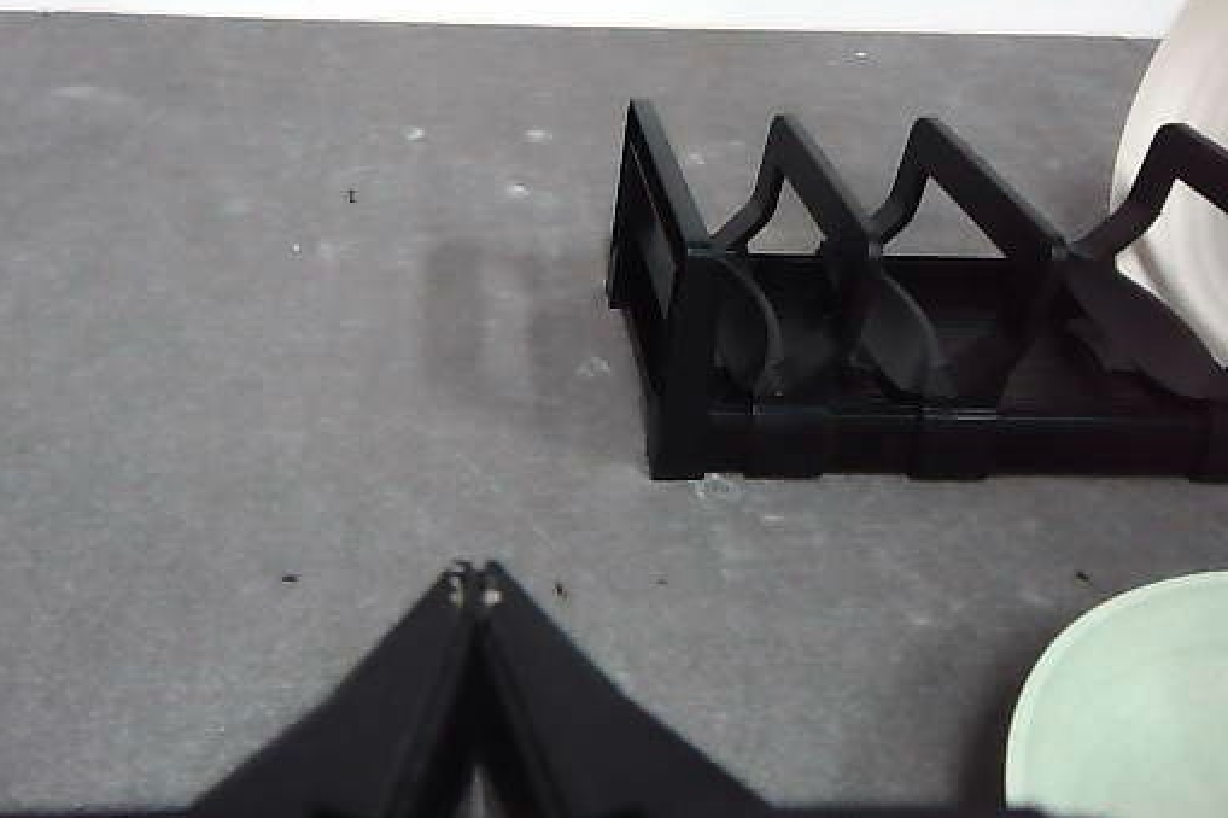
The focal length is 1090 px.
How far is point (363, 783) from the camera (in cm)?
8.2
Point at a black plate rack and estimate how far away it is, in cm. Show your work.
Pixel: (845, 358)
Edges: (609, 290), (1144, 290)
Size in pixels = 1144 − 609 = 535 px
Actual size ≈ 18.9 cm
Distance from the camera = focal length × actual size ÷ size in pixels = 1090 × 18.9 ÷ 535 = 38.5 cm
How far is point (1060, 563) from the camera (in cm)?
31.2
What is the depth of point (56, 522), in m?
0.313
